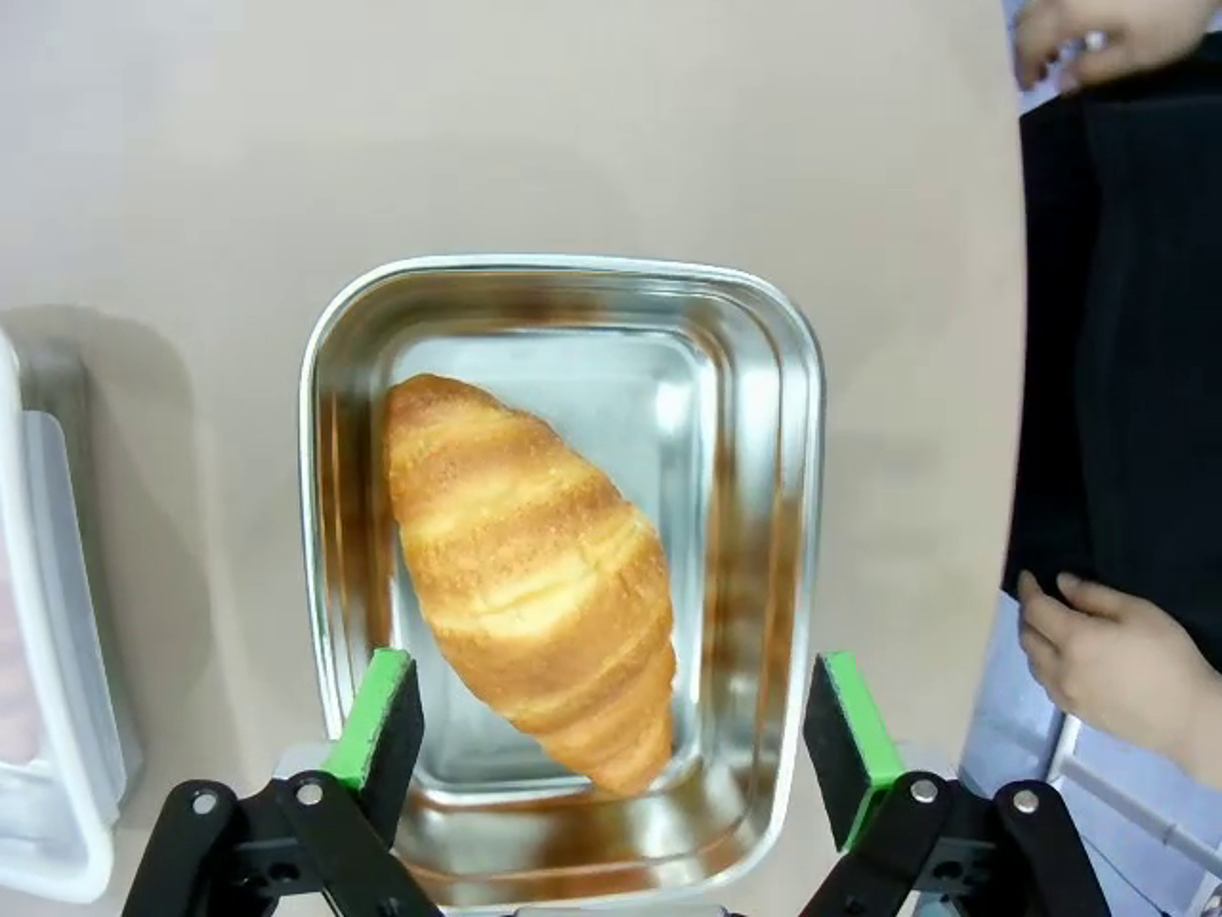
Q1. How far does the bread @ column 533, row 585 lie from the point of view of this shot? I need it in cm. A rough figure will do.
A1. Approximately 17 centimeters.

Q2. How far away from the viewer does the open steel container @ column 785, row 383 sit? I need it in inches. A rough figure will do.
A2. About 7 inches.

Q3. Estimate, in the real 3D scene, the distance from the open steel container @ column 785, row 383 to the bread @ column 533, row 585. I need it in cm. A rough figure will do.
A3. 8 centimeters

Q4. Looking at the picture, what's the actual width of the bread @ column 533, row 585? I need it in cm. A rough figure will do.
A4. About 7 centimeters, judging by the image.

